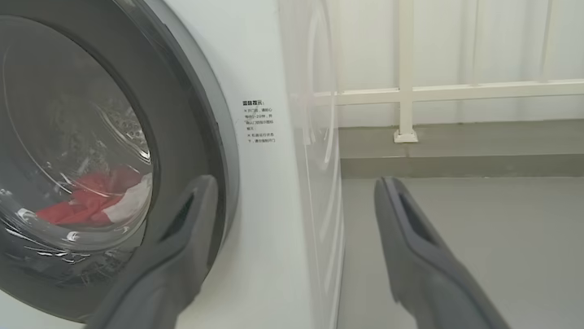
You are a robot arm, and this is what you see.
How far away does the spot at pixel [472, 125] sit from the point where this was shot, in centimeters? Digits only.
123.7
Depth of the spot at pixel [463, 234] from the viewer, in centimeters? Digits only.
91.7
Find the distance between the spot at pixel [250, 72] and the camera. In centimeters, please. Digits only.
36.4
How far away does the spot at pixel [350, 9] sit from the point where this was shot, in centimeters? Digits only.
106.6
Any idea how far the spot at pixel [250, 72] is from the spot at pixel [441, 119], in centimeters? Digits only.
101.6
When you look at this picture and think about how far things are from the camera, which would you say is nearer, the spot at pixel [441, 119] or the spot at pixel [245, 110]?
spot at pixel [245, 110]
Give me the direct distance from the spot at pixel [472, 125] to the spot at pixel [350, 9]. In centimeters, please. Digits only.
52.9
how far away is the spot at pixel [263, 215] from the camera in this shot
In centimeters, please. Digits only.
43.4
